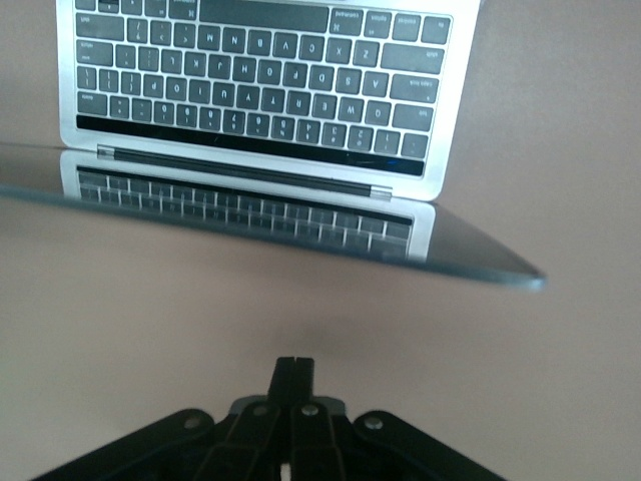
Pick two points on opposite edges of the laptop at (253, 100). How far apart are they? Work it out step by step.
Real size ~ 30.3 cm
Opposite edges: (60, 100), (459, 100)
Apparent size = 459 - 60 = 399 px
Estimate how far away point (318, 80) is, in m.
0.268
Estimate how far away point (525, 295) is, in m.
0.283
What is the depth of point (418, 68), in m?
0.257
